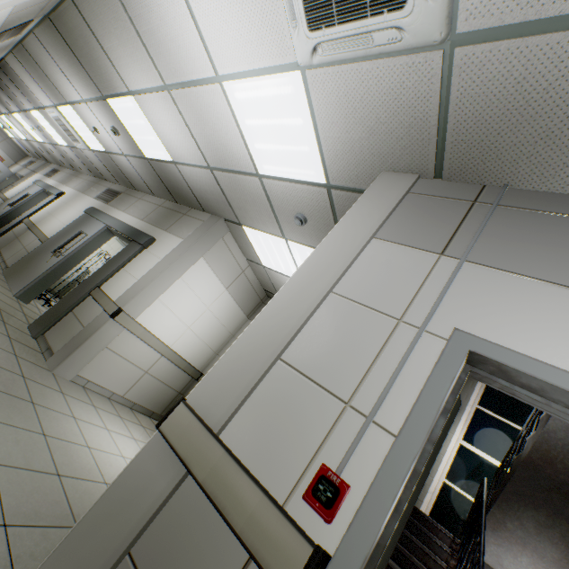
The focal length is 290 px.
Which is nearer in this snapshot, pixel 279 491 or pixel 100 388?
pixel 279 491

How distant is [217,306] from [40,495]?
3.78m

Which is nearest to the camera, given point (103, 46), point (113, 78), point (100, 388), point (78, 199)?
point (103, 46)

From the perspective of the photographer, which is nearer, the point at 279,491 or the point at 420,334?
the point at 279,491

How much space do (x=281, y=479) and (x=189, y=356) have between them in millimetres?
4735

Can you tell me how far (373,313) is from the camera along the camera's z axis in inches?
60.5

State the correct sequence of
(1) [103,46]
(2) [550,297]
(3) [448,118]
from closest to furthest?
1. (2) [550,297]
2. (3) [448,118]
3. (1) [103,46]

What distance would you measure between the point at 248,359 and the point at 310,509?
72cm

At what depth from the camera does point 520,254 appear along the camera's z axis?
149 cm

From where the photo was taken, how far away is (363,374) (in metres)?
1.35

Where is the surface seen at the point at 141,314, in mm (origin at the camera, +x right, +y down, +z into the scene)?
(-2238, 466, 4510)

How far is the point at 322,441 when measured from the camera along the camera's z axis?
122cm

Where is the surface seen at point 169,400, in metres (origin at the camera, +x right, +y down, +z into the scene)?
(-2.21, 2.23, 5.51)

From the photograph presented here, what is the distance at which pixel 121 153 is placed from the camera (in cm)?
583

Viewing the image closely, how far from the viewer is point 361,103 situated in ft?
6.59

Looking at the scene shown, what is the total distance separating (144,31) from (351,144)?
2.43 metres

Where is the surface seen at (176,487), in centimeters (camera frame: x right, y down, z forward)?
(-48, 90, 127)

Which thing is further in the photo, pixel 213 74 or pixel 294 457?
pixel 213 74

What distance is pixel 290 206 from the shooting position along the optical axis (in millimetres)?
3442

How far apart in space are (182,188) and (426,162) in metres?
4.32

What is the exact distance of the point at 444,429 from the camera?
4.97 feet

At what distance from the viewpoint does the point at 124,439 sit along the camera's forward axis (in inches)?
147

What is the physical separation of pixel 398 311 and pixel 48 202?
35.4 feet
